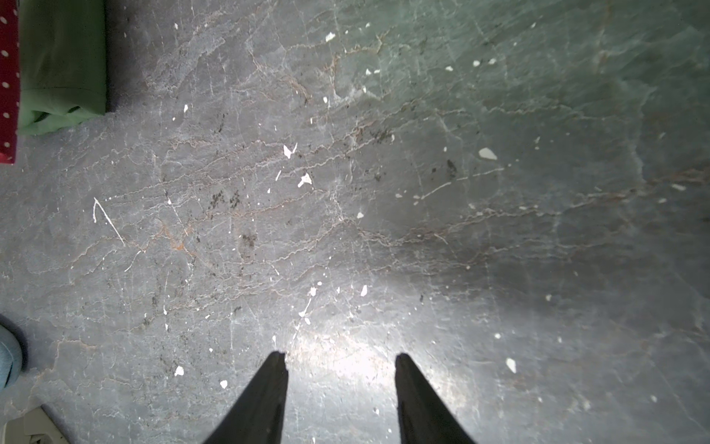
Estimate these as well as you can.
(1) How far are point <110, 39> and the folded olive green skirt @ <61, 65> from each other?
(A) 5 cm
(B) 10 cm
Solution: A
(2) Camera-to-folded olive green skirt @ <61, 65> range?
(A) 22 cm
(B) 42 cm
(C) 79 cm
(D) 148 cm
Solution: A
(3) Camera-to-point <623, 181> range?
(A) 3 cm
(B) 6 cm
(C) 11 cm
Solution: C
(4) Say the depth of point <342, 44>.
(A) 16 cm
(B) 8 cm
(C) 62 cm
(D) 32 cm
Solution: A
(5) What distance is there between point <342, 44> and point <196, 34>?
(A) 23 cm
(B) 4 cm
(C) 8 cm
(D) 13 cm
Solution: D
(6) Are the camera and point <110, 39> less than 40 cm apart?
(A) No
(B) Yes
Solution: B
